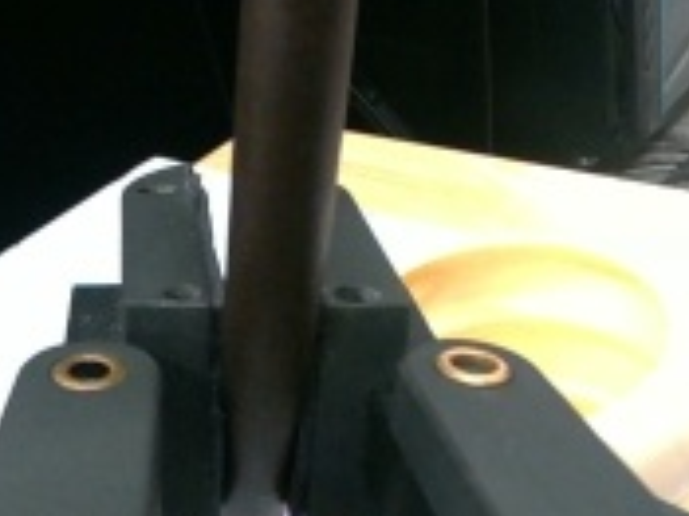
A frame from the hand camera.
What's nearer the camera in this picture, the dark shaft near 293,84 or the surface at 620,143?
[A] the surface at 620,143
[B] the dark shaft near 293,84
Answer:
[B]
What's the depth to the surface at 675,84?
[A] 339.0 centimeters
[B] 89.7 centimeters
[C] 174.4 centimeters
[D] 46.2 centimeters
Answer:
[C]
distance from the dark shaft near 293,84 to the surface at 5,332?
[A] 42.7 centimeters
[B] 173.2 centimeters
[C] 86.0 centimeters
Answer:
[A]
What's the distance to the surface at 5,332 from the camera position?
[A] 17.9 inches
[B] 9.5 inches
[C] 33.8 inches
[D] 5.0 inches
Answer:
[A]
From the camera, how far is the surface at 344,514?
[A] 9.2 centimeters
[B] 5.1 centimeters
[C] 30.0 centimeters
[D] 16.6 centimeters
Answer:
[A]
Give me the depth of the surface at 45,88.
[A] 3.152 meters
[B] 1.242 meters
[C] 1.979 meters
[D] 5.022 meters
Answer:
[B]
